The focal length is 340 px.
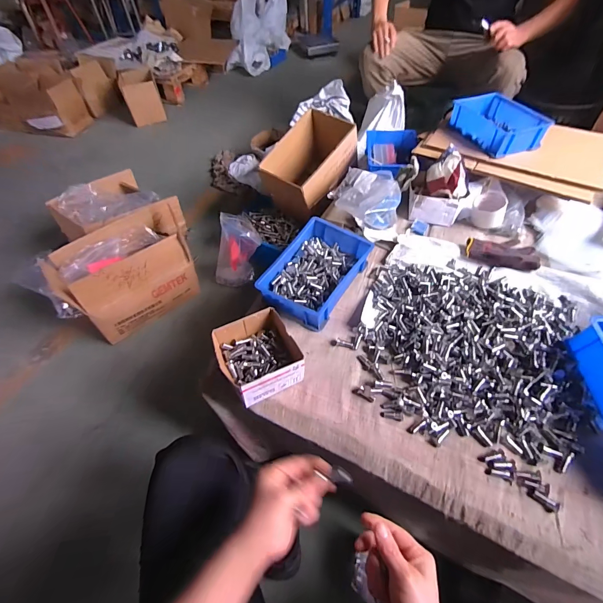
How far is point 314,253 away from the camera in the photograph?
0.832 m

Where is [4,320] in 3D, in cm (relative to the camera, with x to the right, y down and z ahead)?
(-106.2, 6.8, 120.2)

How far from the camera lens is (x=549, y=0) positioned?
1331mm

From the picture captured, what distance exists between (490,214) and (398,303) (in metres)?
0.426

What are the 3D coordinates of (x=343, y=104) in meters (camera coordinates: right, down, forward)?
(0.187, -0.865, 1.479)

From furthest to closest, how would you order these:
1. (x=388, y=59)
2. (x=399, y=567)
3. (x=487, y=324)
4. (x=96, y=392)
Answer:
(x=388, y=59)
(x=96, y=392)
(x=487, y=324)
(x=399, y=567)

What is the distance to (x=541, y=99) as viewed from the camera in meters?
1.886

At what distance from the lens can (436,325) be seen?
2.361 ft

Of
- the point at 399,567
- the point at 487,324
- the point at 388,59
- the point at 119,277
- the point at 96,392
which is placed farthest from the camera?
the point at 388,59

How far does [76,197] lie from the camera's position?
128.1 cm

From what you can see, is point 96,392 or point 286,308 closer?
point 286,308

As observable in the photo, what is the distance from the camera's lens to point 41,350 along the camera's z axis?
1142 mm

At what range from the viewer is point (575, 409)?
0.597 m

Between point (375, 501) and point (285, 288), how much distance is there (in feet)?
1.655

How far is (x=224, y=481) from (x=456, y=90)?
1.874 metres

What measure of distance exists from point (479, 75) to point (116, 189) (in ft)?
5.361

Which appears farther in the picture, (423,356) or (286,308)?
(286,308)

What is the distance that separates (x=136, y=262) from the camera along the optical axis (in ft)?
3.435

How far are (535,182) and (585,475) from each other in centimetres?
76.3

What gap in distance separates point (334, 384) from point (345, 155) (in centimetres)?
85.6

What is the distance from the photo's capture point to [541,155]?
1.009 metres

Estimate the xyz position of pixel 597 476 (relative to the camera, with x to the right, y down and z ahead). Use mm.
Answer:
(486, 287, 552)

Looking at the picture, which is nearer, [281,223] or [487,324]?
[487,324]
